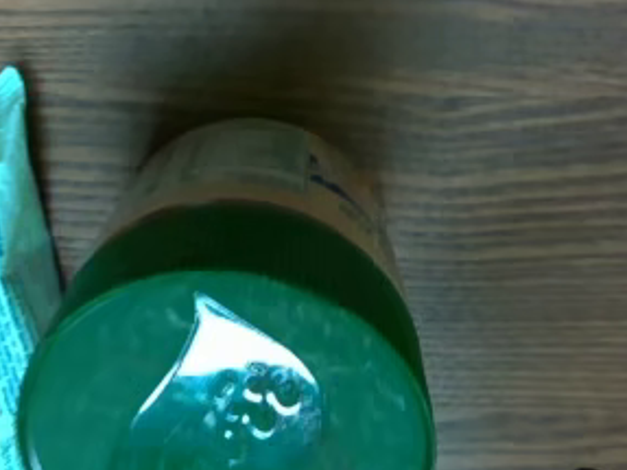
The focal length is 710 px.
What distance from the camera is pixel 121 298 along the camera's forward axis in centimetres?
9.8

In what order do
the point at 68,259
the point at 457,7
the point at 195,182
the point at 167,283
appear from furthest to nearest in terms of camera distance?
the point at 68,259 → the point at 457,7 → the point at 195,182 → the point at 167,283

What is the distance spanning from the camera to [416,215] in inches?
7.23

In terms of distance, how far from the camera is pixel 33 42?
0.16 metres

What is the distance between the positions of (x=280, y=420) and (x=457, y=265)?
0.10m

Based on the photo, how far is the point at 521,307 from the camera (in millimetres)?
195

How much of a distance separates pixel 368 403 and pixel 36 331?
4.15 inches

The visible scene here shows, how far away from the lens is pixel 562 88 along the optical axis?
0.17m

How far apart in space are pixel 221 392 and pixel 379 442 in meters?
0.03

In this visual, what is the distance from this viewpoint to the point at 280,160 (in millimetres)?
138

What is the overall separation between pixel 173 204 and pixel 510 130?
0.09m

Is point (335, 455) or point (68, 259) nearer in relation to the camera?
point (335, 455)

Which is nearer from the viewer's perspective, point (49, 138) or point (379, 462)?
point (379, 462)

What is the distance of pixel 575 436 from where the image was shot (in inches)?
8.33

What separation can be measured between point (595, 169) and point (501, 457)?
3.51 inches

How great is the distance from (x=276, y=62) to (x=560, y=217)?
80 millimetres

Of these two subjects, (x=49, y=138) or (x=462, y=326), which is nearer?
(x=49, y=138)

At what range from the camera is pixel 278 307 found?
98mm

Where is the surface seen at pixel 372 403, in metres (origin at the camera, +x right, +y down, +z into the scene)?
(0.008, 0.024, 0.104)

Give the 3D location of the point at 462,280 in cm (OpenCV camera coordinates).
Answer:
(3.8, 1.2, 19.1)

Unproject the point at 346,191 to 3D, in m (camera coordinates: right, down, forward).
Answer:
(0.006, -0.009, 0.141)

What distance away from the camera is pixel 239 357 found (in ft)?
0.33

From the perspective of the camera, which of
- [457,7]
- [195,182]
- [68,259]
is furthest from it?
[68,259]
